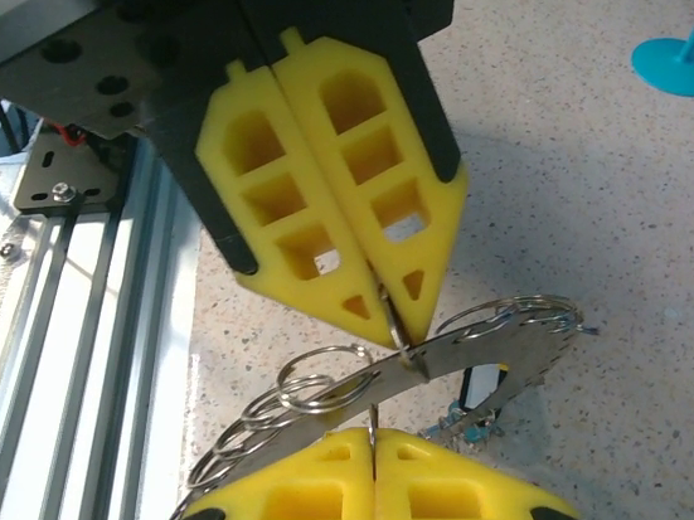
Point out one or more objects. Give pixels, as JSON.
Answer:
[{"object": "black-tagged key", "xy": [479, 390]}, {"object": "hoop", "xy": [505, 343]}]

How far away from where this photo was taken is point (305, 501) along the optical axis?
72 millimetres

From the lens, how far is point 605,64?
40.7 cm

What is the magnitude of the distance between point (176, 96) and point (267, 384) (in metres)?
0.20

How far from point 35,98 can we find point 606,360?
279 millimetres

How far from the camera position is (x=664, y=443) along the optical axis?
0.24 meters

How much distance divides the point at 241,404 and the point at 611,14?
1.526 feet

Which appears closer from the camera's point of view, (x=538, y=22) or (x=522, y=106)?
(x=522, y=106)

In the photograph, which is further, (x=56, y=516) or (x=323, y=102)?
(x=56, y=516)

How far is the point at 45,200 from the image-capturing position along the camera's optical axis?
0.34 meters

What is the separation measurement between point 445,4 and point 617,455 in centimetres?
22.6

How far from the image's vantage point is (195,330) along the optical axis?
288 millimetres

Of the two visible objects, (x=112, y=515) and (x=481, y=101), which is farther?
(x=481, y=101)

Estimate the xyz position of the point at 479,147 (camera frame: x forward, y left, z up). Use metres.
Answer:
(0.360, -0.097, 0.082)

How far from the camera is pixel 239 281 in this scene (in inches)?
3.97

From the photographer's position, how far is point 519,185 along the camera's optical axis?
0.34 meters

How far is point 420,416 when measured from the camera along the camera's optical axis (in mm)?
255

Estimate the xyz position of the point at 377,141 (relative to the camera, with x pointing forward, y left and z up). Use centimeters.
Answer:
(9.6, -0.6, 2.3)
